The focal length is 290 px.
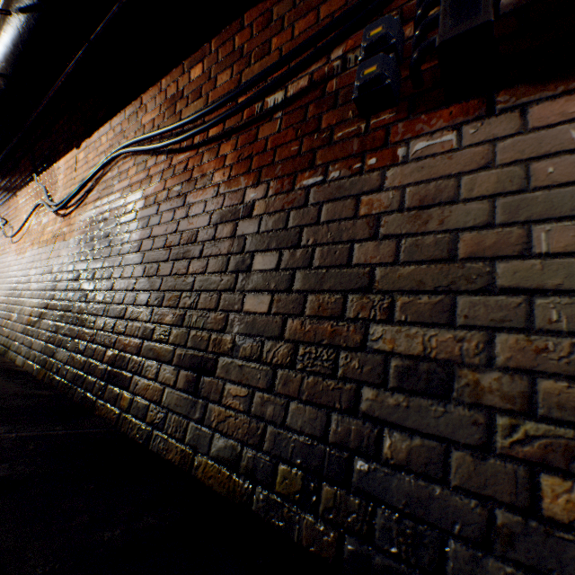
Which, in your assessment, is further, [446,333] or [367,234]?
[367,234]

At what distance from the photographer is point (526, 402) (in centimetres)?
63

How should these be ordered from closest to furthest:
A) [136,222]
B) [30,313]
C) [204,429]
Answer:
[204,429] < [136,222] < [30,313]

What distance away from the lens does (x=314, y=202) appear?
3.84 feet

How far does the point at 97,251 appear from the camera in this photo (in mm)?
2436

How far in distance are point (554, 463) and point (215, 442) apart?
981mm

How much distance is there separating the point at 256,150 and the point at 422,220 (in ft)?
3.25

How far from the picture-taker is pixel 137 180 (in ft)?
7.75

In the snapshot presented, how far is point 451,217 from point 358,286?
0.33 meters

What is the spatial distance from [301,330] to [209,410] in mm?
511

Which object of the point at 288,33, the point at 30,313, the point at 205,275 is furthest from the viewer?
the point at 30,313

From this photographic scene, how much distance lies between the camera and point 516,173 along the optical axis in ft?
2.55

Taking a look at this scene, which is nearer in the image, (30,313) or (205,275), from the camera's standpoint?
(205,275)

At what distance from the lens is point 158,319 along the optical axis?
1.57 metres

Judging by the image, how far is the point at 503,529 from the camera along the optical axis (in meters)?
0.59

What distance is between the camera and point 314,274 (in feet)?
3.48

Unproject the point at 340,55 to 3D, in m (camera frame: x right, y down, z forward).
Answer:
(0.24, -1.06, 1.31)

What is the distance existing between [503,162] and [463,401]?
2.16 ft

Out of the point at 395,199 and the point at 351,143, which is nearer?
the point at 395,199

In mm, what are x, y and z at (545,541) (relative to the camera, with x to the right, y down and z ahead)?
(494, 486, 550)

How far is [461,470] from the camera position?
2.14 feet

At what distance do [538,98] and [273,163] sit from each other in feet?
3.20

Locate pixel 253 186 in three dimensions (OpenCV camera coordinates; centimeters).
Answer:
(-17, -51, 144)
